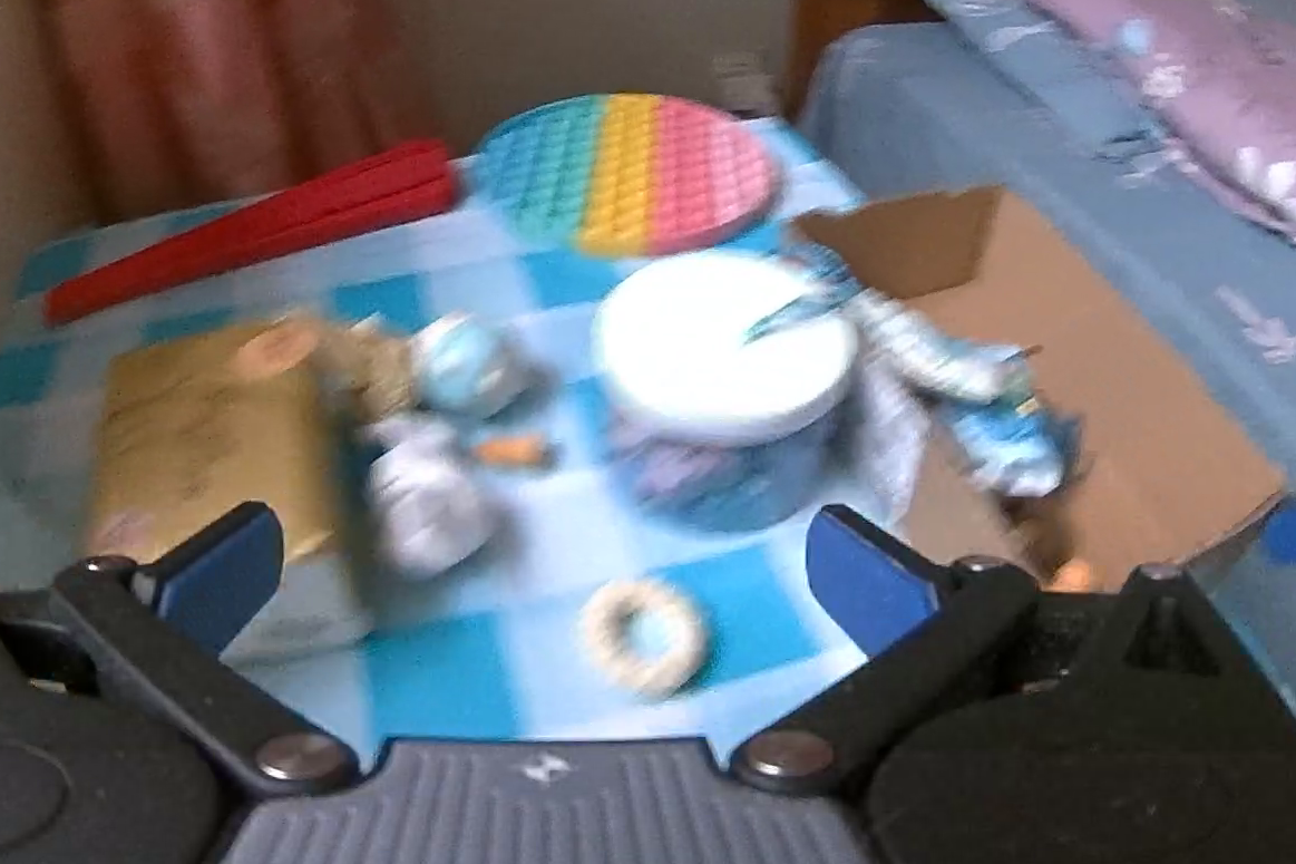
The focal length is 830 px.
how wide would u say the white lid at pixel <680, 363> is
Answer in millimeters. About 100 mm, judging by the image.
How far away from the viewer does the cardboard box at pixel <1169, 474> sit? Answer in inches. 11.2 in or so.
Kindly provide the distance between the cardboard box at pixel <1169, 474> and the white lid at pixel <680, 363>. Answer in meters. Around 0.232 m.
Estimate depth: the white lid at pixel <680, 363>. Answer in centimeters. Approximately 30.2 cm.
